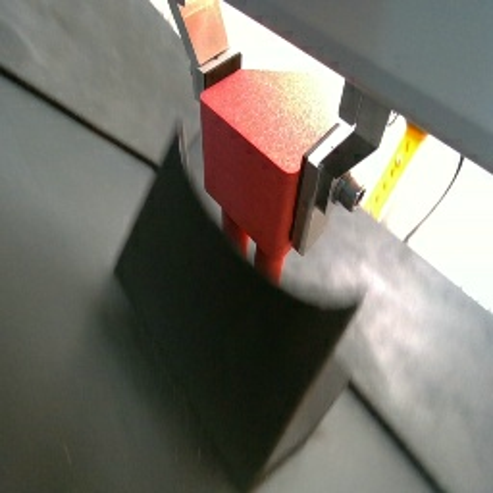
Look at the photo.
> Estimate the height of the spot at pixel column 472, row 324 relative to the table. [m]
0.117
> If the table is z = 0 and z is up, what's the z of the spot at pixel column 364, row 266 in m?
0.089
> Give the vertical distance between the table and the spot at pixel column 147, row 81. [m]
0.080
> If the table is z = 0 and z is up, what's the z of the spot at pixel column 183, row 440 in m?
0.000
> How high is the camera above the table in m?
0.079
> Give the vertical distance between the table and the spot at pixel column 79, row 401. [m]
0.000
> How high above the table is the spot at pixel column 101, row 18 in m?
0.098
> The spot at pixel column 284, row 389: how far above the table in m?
0.036
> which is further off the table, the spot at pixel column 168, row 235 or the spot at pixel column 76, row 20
spot at pixel column 76, row 20
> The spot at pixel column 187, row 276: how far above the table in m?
0.032
